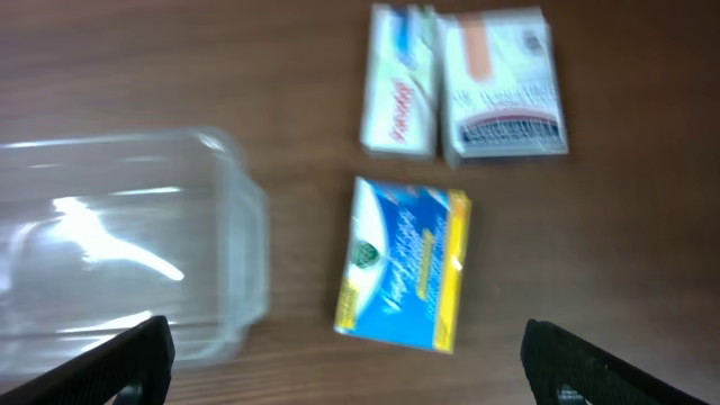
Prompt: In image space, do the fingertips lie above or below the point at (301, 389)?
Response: In the photo, the fingertips are above the point at (301, 389).

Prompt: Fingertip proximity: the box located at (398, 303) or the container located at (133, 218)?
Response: Go with the box.

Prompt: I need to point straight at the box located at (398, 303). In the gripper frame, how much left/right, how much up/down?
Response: The gripper should go 28 mm right and 97 mm down.

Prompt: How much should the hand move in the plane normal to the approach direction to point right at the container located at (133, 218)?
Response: Move 187 mm left and 67 mm down.

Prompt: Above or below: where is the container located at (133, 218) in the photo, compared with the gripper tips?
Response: The container located at (133, 218) appears above the gripper tips in the photo.

